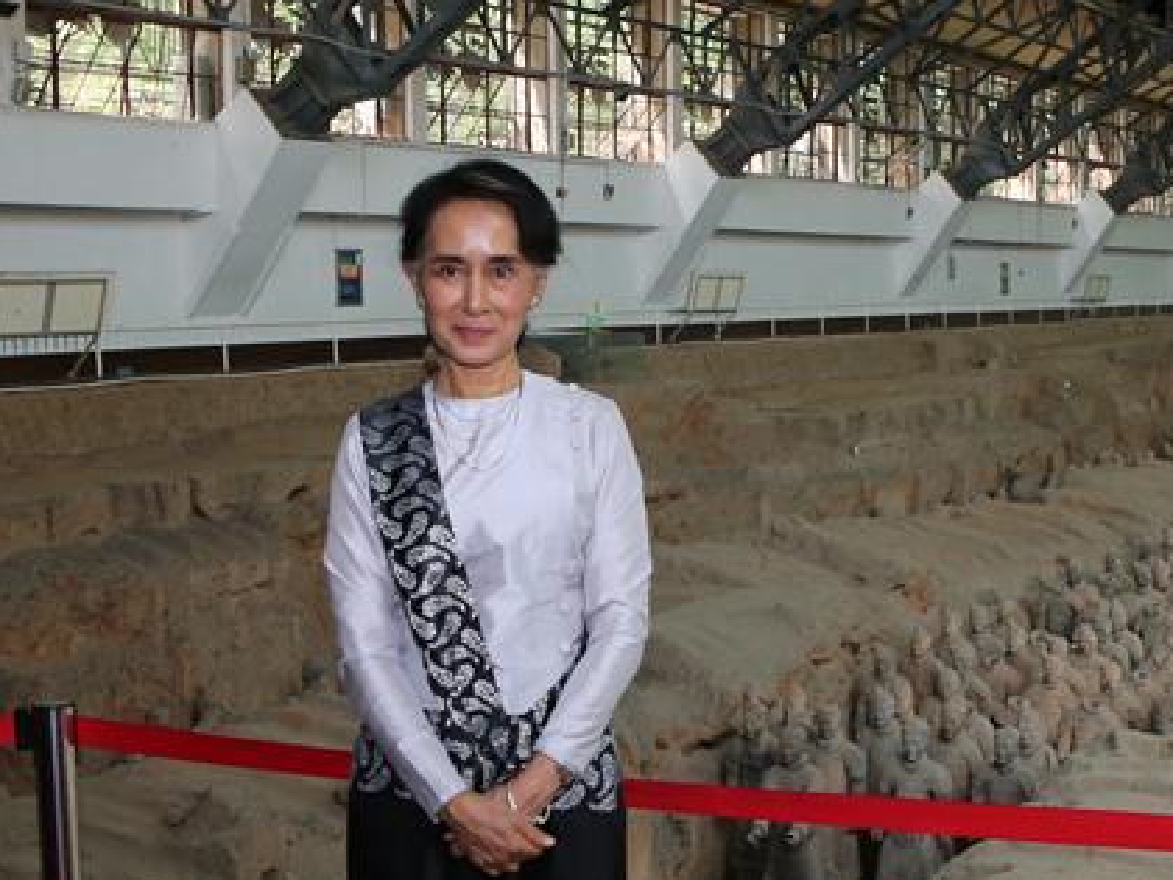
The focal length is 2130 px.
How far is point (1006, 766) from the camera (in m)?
9.918
